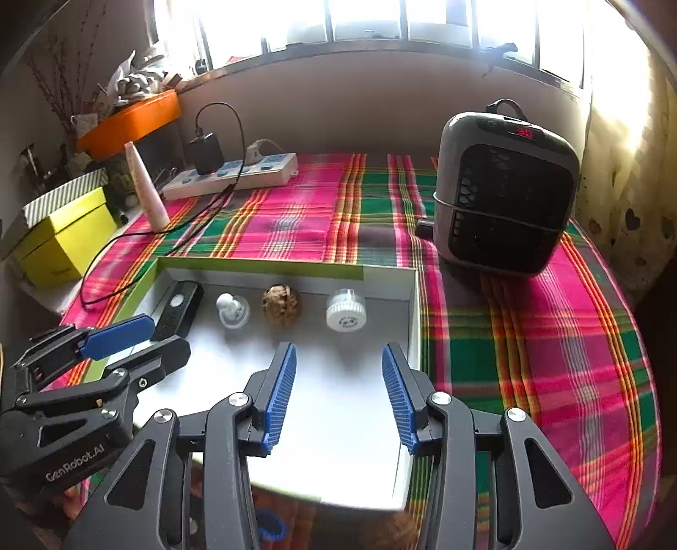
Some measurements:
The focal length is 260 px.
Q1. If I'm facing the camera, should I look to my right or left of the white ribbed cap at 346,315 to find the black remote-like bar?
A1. Right.

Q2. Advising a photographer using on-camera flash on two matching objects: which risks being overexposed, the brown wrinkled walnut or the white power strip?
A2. The brown wrinkled walnut.

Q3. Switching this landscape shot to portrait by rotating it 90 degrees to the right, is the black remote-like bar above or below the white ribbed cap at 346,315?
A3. Above.

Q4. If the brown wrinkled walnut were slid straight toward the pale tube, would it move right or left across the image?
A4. Left.

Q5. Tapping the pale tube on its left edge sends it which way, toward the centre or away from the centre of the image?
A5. Toward the centre.

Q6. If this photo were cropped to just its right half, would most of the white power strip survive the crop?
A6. No.

